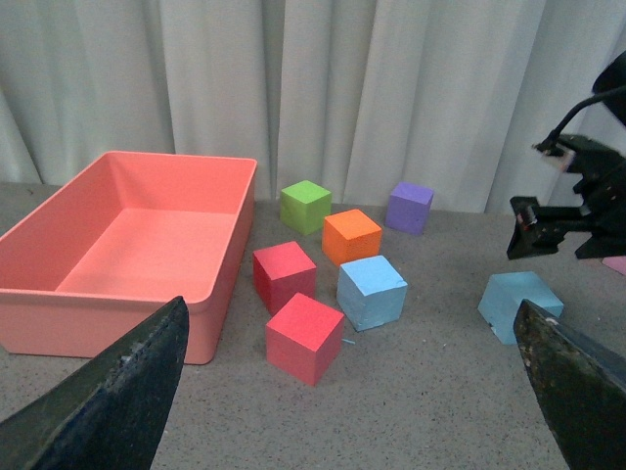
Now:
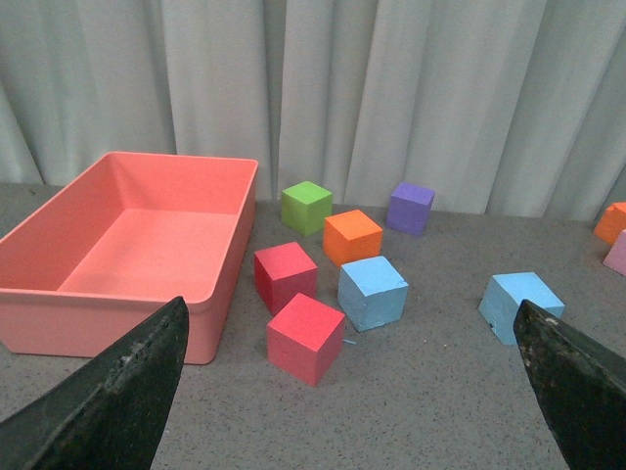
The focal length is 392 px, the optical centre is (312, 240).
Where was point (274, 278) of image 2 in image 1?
[273, 278]
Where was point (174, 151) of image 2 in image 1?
[173, 150]
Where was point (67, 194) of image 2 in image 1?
[65, 193]
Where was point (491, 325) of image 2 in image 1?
[490, 325]
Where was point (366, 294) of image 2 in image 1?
[365, 293]
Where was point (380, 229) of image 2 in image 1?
[379, 228]
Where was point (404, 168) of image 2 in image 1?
[403, 168]
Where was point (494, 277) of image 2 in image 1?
[493, 276]
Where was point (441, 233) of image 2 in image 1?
[440, 232]
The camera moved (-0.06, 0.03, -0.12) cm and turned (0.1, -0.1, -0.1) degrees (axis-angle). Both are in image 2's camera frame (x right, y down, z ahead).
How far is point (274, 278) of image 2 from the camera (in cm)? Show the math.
Match in image 1: (273, 278)
Lens distortion: small
Corrected for the turn = (273, 278) rotated by (-0.1, 0.1, 0.1) degrees = (274, 279)
Parallax in y = 279 − 278 = 1 px, too small to triangulate
Estimated depth ≈ 45.1 cm
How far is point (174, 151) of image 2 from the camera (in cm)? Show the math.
Match in image 1: (173, 150)
Lens distortion: small
Corrected for the turn = (173, 150) rotated by (-0.1, 0.1, 0.1) degrees = (174, 151)
Parallax in x = 174 − 174 = 0 px, too small to triangulate
Estimated depth ≈ 70.9 cm
